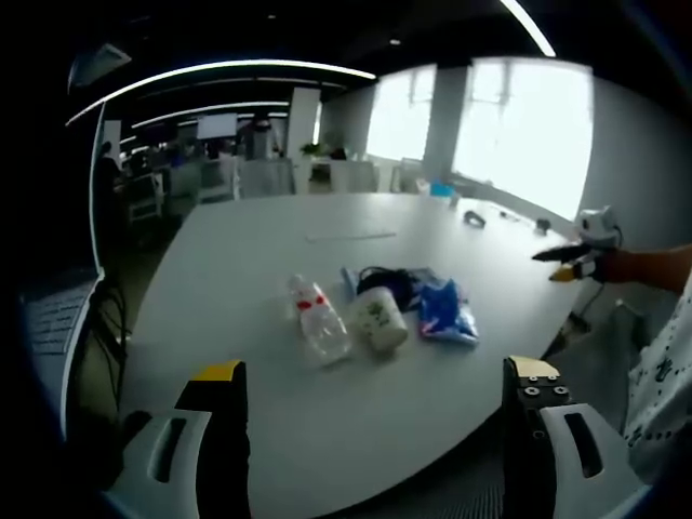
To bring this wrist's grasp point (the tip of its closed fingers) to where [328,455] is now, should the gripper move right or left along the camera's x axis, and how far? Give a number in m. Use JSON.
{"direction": "left", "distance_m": 0.040}

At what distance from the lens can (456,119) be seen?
8.069 ft

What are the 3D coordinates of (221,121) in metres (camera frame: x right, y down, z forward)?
(-2.033, -2.000, 2.212)

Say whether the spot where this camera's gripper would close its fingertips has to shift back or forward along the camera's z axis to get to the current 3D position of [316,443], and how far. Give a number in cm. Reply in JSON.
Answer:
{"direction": "forward", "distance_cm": 6.9}

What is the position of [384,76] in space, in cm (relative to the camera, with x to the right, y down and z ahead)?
(32.6, -377.7, 339.8)

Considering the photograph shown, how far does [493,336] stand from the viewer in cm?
37.5

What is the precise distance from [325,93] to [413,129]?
342.1 cm

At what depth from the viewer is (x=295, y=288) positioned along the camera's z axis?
36.6 centimetres

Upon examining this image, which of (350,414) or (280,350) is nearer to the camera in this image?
(350,414)

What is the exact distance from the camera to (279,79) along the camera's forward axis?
350.0 centimetres

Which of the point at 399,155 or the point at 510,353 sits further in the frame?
the point at 399,155

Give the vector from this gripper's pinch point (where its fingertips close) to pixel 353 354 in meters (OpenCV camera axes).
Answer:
(-0.019, 0.079, 0.196)

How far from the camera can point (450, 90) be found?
238.1 cm

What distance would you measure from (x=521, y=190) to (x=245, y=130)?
3.317 m

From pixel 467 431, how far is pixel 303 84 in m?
6.277

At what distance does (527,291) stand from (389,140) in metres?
3.890

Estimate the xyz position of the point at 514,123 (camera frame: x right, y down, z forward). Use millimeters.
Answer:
(1666, -1623, 1841)

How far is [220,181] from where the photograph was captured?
1.766 metres

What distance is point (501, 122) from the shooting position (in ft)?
6.486

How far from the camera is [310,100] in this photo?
4449mm

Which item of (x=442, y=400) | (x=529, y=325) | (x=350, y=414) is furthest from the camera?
(x=529, y=325)

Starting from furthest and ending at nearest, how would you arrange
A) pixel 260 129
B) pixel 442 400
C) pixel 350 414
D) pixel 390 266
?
pixel 260 129, pixel 390 266, pixel 442 400, pixel 350 414

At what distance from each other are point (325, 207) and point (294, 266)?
0.512 meters

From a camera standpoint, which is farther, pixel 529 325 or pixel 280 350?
pixel 529 325

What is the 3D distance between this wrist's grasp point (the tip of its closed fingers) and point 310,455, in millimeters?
173

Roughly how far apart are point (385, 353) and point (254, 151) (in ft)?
9.047

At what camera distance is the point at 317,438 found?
7.85 inches
